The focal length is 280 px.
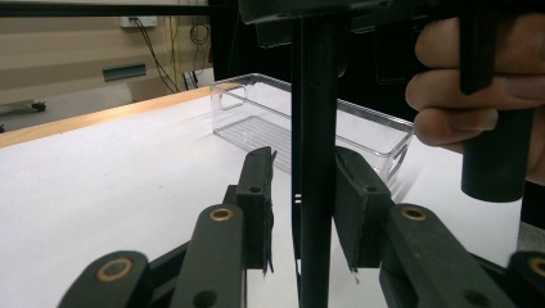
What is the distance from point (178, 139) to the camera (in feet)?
1.29

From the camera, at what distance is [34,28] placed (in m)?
1.08

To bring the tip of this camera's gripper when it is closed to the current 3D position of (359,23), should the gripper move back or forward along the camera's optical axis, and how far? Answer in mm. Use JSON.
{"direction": "forward", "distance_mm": 23}

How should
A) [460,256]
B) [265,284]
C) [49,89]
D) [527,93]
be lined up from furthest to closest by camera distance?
[49,89]
[265,284]
[527,93]
[460,256]

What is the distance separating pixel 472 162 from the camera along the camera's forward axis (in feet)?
0.41

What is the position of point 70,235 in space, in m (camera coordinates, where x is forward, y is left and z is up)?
(0.236, 0.173, -0.069)

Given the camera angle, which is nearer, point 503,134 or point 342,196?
point 342,196

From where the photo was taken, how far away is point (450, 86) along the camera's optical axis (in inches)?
4.53

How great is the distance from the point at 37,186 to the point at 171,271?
1.024 ft

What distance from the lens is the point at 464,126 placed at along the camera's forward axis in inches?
4.58

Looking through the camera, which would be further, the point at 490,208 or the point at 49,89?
the point at 49,89

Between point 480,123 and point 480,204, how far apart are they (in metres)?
0.26

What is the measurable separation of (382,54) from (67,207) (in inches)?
11.78

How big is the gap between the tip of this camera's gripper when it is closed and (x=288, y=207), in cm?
18.2

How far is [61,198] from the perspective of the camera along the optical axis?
27.4cm

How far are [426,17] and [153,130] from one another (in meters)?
0.38

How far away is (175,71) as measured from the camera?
5.288 ft

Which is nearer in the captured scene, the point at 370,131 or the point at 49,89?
the point at 370,131

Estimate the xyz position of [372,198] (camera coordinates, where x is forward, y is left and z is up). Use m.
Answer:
(0.070, -0.025, -0.011)

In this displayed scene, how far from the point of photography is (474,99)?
0.11m

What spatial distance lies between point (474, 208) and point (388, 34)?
0.26 metres

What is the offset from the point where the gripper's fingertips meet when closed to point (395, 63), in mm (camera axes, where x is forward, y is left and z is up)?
(37, -56, 57)

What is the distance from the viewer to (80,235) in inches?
9.31

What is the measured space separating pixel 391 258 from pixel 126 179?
30.7 centimetres

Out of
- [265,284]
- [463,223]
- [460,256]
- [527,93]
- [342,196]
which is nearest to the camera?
[460,256]

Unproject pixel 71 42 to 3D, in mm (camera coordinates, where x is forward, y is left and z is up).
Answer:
(1193, 873, 481)

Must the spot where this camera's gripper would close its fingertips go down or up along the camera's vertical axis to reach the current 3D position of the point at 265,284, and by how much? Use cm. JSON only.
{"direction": "down", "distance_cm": 9.2}
